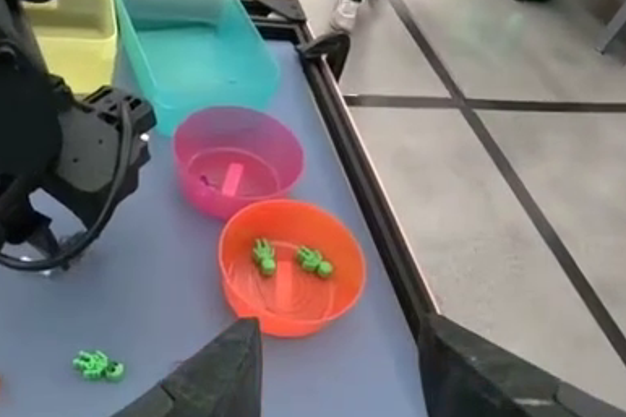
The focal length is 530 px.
I need to move sideways to line up with the pink bowl near (237, 148), and the move is 6 cm left.
For the fingertips to be even with the round orange plastic bowl near (295, 300), the arm must advance 30 cm.
